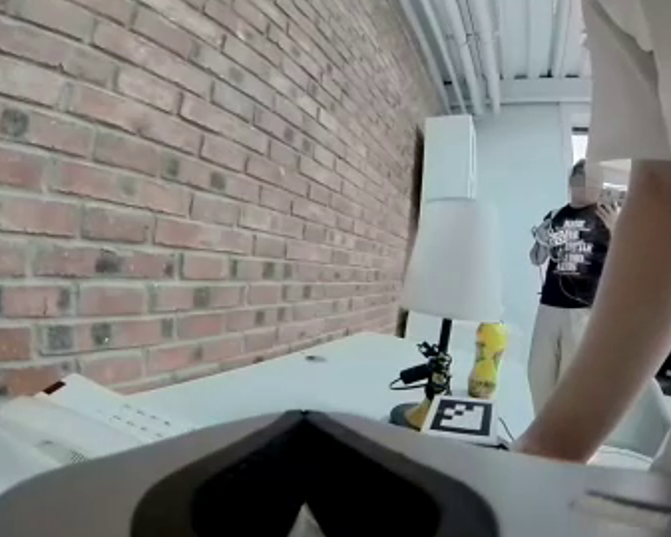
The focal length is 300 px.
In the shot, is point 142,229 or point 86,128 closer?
point 86,128

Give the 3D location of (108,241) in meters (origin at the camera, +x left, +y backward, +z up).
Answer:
(0.348, -0.389, 0.042)

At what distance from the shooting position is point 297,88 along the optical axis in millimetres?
738

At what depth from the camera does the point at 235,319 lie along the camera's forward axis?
648mm

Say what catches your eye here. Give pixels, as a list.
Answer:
- dark shirt [572,259]

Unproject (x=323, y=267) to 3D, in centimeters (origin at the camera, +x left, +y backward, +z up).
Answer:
(3.8, -95.8, 0.3)

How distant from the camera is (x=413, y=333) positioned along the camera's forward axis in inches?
67.63

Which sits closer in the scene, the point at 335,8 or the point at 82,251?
the point at 82,251

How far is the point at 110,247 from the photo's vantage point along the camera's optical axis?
1.287ft

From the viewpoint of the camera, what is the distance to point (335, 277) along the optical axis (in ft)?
3.385

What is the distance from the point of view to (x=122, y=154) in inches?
15.25

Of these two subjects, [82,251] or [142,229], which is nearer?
[82,251]

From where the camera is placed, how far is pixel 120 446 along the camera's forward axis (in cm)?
22.0

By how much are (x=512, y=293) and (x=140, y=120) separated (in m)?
3.016

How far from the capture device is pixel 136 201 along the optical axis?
420 millimetres

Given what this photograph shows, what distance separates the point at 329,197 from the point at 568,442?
0.864m

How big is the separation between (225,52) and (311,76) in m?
0.323

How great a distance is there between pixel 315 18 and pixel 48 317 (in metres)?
1.013
